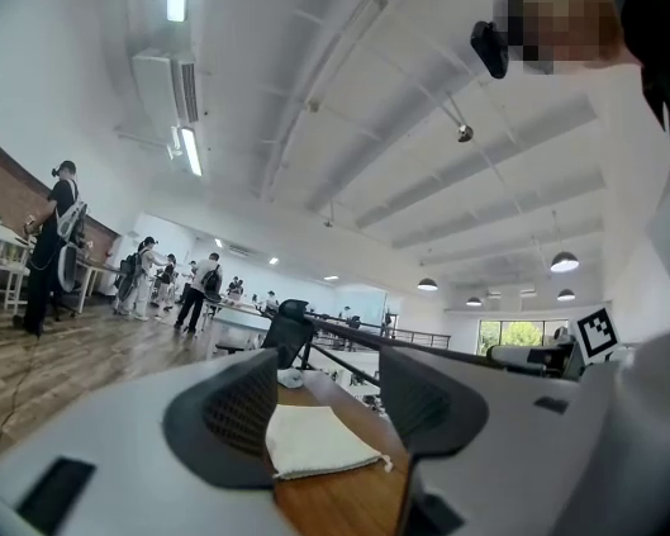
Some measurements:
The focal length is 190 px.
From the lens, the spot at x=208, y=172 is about 325 cm away.
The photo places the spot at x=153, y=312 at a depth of 324 cm.
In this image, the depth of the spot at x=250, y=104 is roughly 190 cm.
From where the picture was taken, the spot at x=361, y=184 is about 351 cm away.
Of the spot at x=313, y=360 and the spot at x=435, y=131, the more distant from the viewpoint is the spot at x=313, y=360.
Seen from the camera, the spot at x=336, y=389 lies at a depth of 82 cm.
